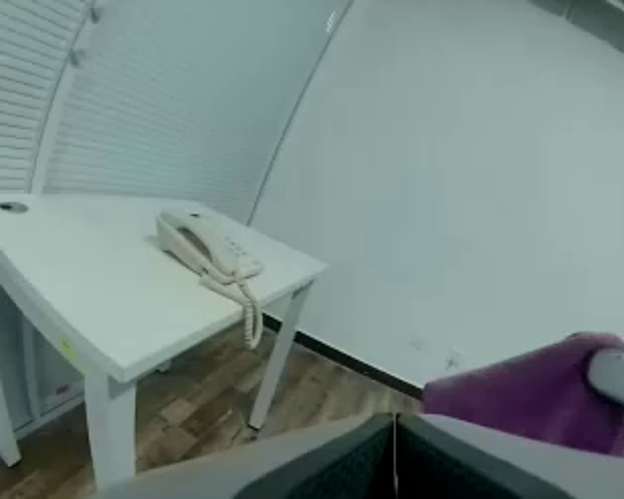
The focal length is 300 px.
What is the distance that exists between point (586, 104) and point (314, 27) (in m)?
1.563

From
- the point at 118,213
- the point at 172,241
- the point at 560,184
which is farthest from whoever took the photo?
the point at 560,184

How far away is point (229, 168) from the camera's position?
1.373 meters

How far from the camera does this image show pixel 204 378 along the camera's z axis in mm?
1439

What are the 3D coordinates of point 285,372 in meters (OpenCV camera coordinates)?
(-0.172, 0.704, 1.719)

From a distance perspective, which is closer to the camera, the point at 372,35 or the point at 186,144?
the point at 186,144

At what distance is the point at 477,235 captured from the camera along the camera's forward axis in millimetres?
1488

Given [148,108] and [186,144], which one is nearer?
[148,108]

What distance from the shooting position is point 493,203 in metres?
1.440

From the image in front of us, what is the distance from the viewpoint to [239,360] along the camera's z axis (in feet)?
5.459

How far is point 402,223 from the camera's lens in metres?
1.609

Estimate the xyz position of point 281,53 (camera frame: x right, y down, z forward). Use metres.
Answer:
(-0.170, -0.856, 1.259)

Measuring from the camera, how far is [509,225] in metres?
1.421

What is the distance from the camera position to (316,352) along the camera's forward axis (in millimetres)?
1944

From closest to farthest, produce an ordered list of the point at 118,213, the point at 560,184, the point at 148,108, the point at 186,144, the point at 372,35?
1. the point at 118,213
2. the point at 148,108
3. the point at 186,144
4. the point at 560,184
5. the point at 372,35

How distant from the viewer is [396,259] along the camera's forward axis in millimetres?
1649

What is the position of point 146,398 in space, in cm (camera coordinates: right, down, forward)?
(-71.8, 59.9, 118.9)

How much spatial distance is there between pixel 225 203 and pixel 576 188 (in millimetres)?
1867

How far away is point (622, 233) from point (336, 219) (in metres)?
1.718

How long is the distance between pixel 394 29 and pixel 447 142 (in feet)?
2.458

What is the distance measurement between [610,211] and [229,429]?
2271 millimetres

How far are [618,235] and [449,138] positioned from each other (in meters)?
1.181

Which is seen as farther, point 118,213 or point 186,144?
point 186,144
